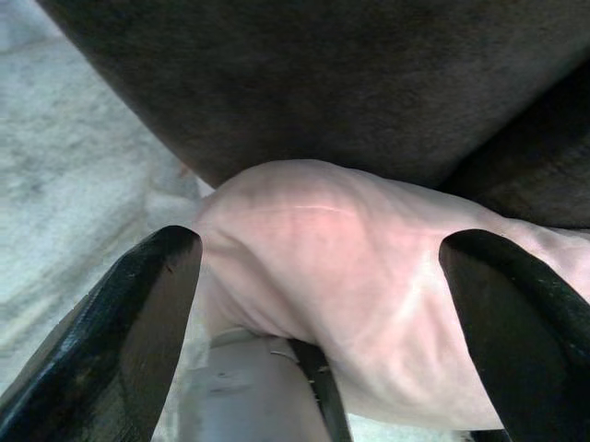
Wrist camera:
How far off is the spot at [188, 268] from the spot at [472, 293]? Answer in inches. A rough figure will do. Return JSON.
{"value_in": 3}

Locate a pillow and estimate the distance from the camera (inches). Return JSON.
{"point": [341, 277], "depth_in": 6}

